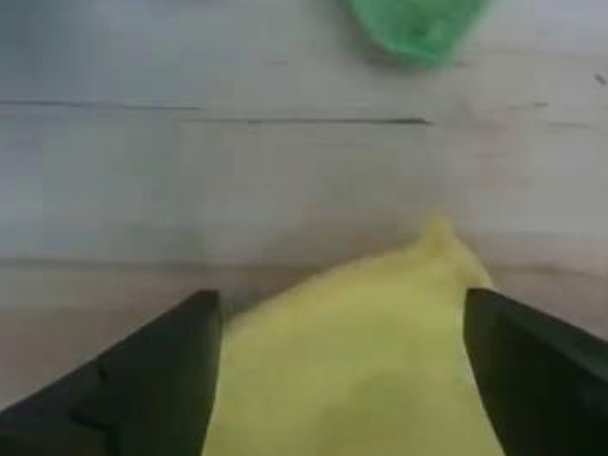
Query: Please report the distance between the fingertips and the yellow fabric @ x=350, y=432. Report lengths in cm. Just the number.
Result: 2.9
